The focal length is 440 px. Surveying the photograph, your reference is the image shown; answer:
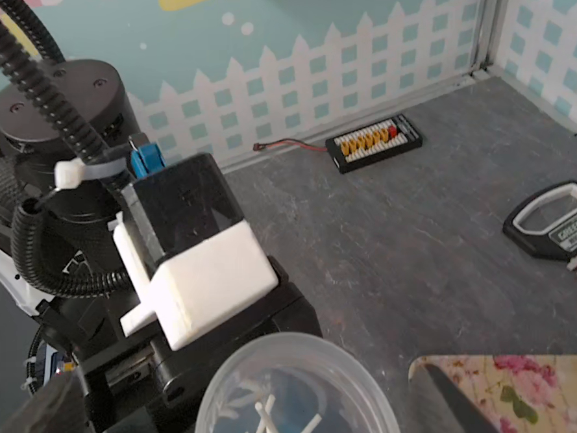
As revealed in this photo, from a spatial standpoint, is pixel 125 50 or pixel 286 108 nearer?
pixel 125 50

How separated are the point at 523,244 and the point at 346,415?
21.95 inches

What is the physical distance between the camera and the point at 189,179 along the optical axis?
13.4cm

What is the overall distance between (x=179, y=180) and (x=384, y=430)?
0.09 m

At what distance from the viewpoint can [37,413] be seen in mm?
80

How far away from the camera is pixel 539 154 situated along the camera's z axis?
71.0 cm

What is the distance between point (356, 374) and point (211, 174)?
0.229ft

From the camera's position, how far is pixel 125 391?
0.611 ft

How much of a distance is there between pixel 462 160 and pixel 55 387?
0.72m

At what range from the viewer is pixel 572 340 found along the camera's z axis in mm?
544

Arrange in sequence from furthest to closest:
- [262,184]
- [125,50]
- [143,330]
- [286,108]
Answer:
[286,108], [262,184], [125,50], [143,330]

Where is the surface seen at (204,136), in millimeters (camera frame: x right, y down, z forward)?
(-163, -145, 799)

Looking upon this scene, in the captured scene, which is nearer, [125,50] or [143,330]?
[143,330]

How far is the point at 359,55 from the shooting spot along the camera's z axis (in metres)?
0.81

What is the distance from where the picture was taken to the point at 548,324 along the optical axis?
558mm

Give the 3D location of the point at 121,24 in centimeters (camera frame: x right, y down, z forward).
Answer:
(-25.5, -27.3, 60.9)

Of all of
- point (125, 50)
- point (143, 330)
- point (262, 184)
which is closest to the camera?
point (143, 330)

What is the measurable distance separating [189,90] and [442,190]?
43.7 cm

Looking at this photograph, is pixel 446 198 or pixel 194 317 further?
pixel 446 198

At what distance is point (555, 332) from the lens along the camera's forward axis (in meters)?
0.55

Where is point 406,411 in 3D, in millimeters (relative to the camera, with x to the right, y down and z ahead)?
(122, 191, 519)

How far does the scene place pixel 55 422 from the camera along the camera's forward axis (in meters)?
0.08

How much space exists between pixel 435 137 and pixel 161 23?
19.05 inches
